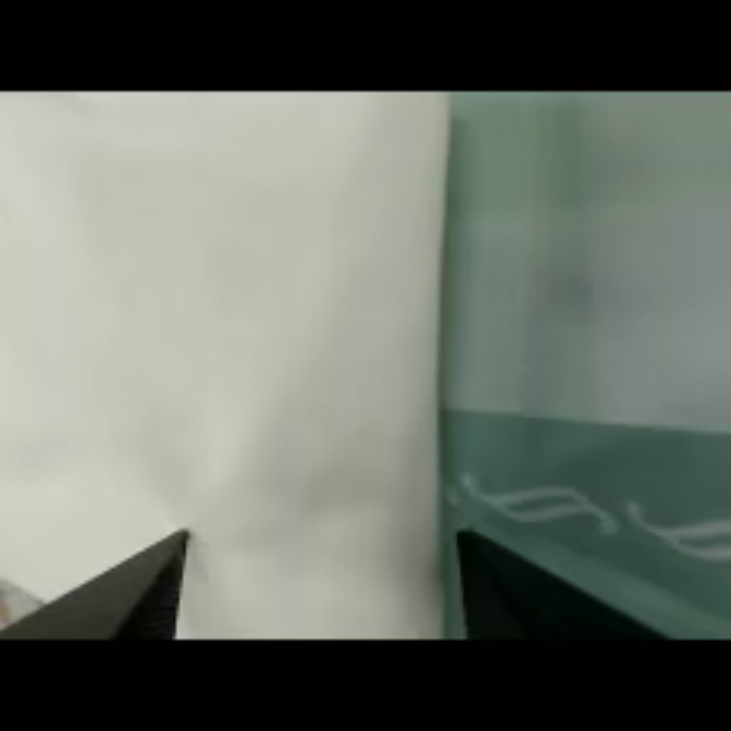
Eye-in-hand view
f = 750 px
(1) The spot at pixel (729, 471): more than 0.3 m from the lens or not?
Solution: no
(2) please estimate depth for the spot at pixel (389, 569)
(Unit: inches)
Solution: 7.2 in
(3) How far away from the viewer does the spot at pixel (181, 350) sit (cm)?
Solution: 20.1 cm
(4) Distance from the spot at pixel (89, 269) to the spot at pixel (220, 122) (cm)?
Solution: 6.2 cm
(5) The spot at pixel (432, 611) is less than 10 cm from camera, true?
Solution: no
